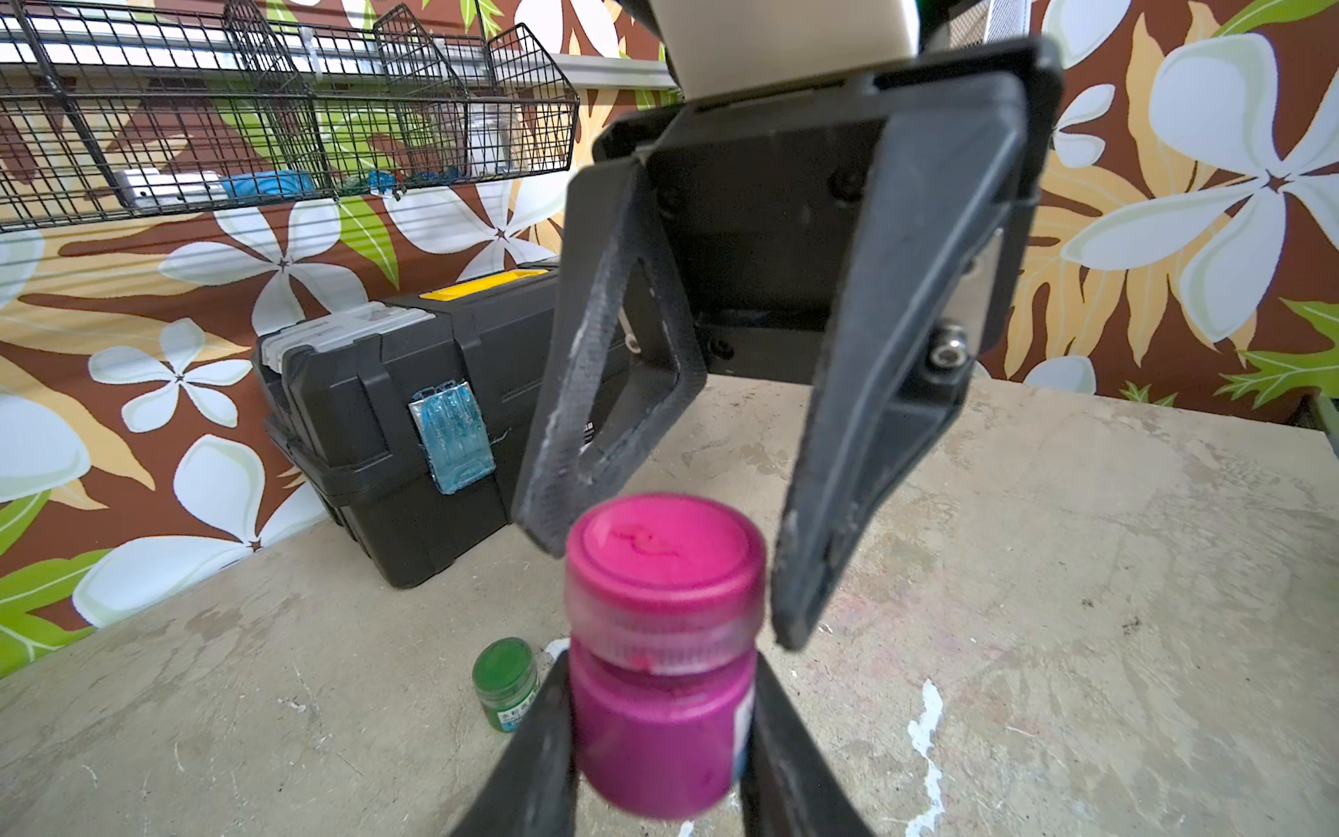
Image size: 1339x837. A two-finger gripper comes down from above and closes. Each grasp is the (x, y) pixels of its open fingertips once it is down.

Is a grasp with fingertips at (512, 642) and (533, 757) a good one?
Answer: Yes

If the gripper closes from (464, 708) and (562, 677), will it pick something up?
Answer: Yes

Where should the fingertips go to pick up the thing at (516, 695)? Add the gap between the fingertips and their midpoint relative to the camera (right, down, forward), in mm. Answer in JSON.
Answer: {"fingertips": [[467, 727], [557, 669]], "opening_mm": 55, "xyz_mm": [-89, 158, 278]}

